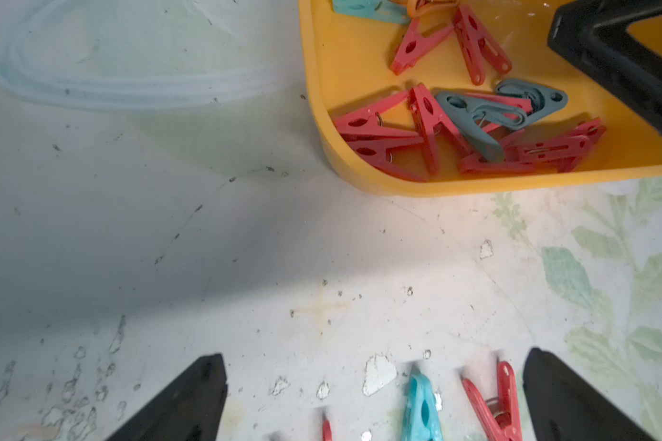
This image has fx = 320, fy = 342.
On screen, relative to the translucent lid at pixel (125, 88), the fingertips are lower.
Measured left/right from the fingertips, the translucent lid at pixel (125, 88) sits 14 centimeters left.
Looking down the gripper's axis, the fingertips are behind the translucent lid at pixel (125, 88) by 12 centimeters.
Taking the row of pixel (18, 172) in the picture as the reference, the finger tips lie below it.
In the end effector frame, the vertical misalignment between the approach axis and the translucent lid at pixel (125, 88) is 5 centimeters up.
